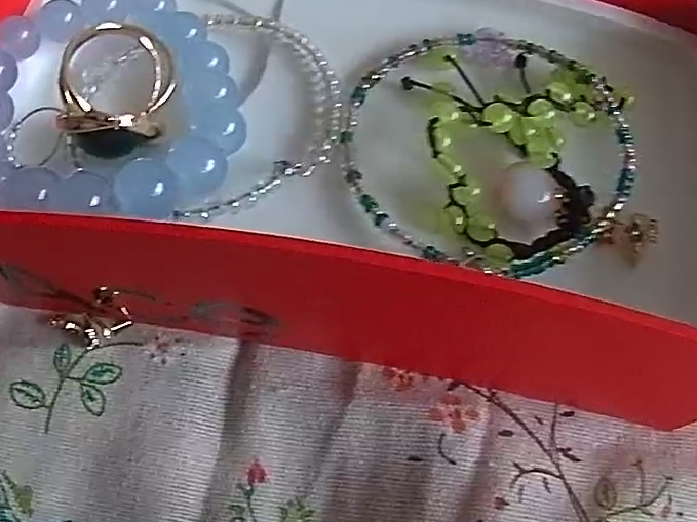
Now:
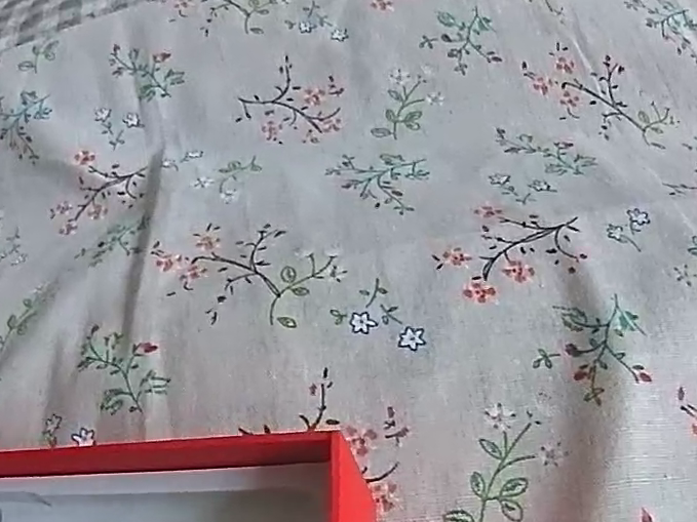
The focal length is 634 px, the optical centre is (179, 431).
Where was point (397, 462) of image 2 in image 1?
hidden
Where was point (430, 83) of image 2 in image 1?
out of view
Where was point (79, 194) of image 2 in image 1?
out of view
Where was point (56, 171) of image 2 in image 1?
out of view
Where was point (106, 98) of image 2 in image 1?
out of view
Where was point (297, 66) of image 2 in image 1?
out of view
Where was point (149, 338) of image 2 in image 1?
out of view
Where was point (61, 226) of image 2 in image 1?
out of view
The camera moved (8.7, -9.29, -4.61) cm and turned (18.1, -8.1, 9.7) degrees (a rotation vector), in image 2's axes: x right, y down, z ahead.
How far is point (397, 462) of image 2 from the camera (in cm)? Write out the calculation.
In image 1: hidden, so can't triangulate
Estimated depth ≈ 18.7 cm
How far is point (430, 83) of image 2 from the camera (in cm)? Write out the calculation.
In image 1: out of view, so can't triangulate
Estimated depth ≈ 26.5 cm
